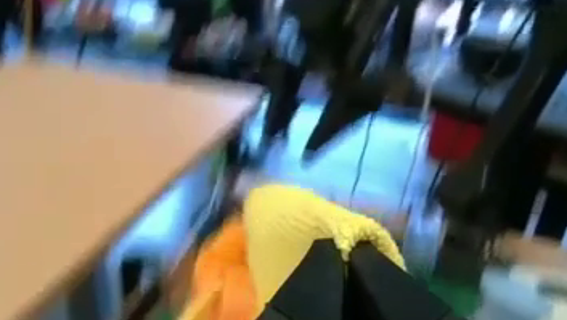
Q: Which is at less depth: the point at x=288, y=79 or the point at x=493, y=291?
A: the point at x=493, y=291
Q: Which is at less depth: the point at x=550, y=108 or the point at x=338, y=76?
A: the point at x=338, y=76
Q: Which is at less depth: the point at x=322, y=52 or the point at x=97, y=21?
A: the point at x=322, y=52
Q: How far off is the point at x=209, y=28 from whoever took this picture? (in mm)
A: 2201 mm
